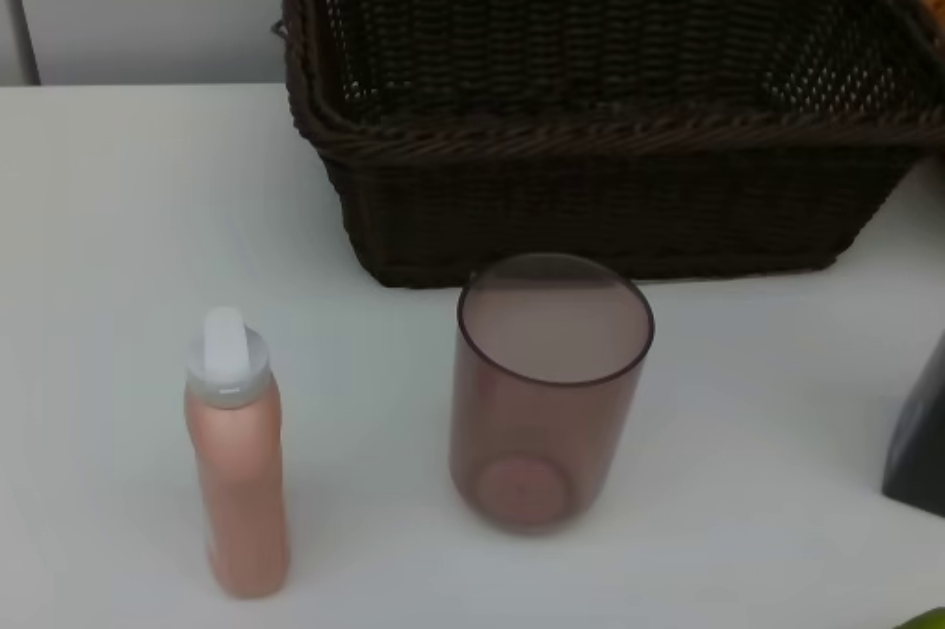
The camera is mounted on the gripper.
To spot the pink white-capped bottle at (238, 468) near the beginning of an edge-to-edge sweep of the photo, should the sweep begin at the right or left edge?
left
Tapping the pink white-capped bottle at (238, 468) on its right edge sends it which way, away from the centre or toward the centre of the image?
away from the centre
